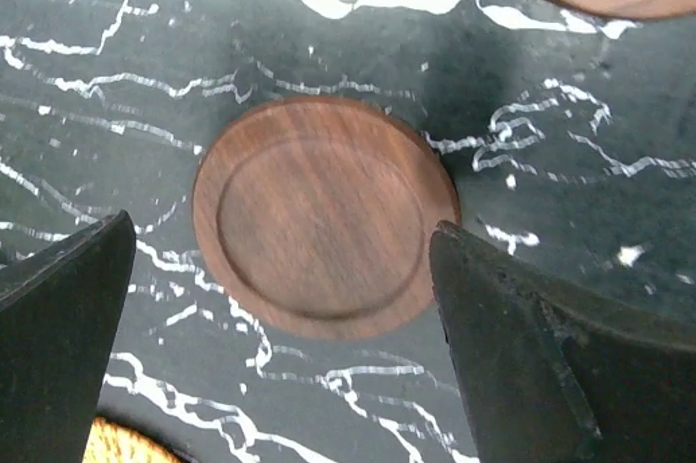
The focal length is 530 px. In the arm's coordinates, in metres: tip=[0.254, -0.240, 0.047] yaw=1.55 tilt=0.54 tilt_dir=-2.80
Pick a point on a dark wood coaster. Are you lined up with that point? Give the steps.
Dark wood coaster: pixel (323, 197)
Spot straight below the gripper: (295, 198)
Offset right in the image: about 0.010 m
Offset up in the image: about 0.001 m
Image right, in the arm's axes = (cos(yaw), sin(yaw)) = (cos(1.55), sin(1.55)) = (0.021, 1.000)
Image up, in the arm's axes = (-sin(yaw), cos(yaw)) = (-1.000, 0.021)
Move = offset right * image right + offset up * image up = 0.010 * (0.021, 1.000) + 0.001 * (-1.000, 0.021) = (-0.001, 0.010) m
Goal = tip + move = (0.254, -0.240) + (-0.001, 0.010) = (0.253, -0.230) m
Length of the move = sqrt((-0.001)^2 + 0.010^2) = 0.010 m
Lined up (within 0.02 m)? 0.010 < 0.02, so yes
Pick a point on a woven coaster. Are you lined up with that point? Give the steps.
Woven coaster: pixel (123, 458)
Spot straight below the gripper: (295, 198)
Offset right in the image: about -0.083 m
Offset up in the image: about -0.147 m
Image right, in the arm's axes = (cos(yaw), sin(yaw)) = (cos(1.55), sin(1.55)) = (0.021, 1.000)
Image up, in the arm's axes = (-sin(yaw), cos(yaw)) = (-1.000, 0.021)
Move = offset right * image right + offset up * image up = -0.083 * (0.021, 1.000) + (-0.147) * (-1.000, 0.021) = (0.145, -0.086) m
Goal = tip + move = (0.254, -0.240) + (0.145, -0.086) = (0.399, -0.326) m
Length of the move = sqrt(0.145^2 + (-0.086)^2) = 0.169 m
Lined up (within 0.02 m)? 0.169 >= 0.02, so no
